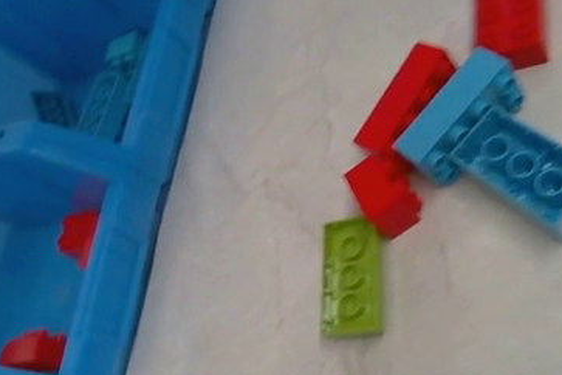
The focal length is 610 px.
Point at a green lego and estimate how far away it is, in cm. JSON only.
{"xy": [352, 278], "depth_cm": 32.3}
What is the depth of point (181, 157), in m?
0.46
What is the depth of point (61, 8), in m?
0.49
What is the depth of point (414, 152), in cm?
29.9
